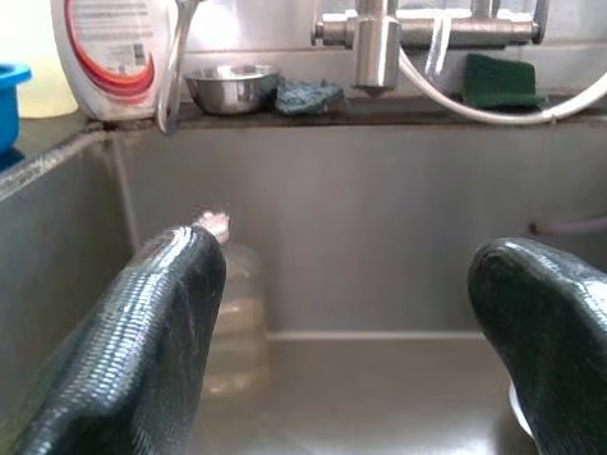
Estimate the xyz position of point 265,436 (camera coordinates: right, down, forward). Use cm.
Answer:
(-3.1, 17.0, 42.0)

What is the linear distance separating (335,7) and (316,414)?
0.355 meters

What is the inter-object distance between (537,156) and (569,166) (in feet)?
0.101

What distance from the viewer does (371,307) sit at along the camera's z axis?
50.4 cm

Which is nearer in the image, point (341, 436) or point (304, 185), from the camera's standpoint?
point (341, 436)

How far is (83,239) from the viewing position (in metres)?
0.398

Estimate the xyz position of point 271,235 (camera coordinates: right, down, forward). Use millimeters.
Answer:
(-29, 7, 476)

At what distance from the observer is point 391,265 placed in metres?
0.485

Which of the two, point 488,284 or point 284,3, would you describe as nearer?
point 488,284

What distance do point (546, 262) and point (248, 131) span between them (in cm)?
38.2

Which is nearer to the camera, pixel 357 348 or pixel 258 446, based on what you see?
pixel 258 446

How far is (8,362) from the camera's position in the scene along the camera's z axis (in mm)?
305

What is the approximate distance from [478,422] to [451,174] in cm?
21.1

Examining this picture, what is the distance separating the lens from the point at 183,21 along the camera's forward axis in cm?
43.5

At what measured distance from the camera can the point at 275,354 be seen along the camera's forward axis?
504 mm

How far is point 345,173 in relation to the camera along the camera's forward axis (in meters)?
0.450

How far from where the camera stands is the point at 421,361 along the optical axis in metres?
0.487
